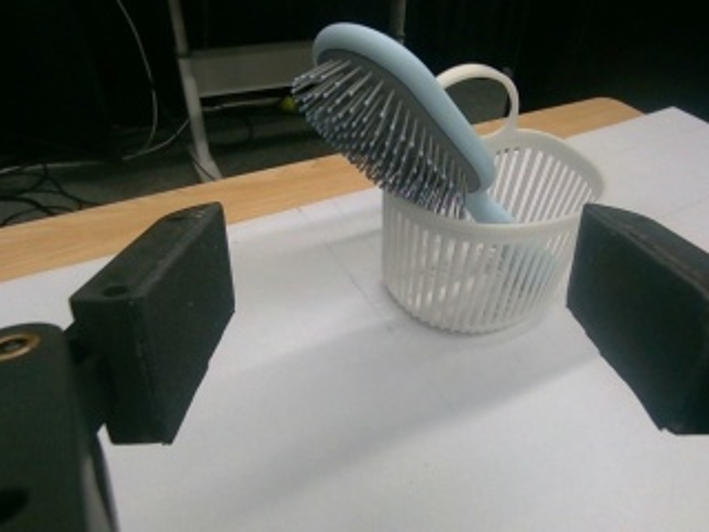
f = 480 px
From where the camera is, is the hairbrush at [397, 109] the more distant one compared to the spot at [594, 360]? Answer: No
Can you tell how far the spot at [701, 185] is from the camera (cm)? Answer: Its depth is about 46.9 cm.
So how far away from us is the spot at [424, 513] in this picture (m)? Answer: The depth is 0.229 m.
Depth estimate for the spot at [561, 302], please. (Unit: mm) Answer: The camera is 339 mm from the spot at [561, 302].
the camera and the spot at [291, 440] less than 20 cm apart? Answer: No
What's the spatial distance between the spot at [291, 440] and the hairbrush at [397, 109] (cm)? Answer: The distance is about 17.4 cm.
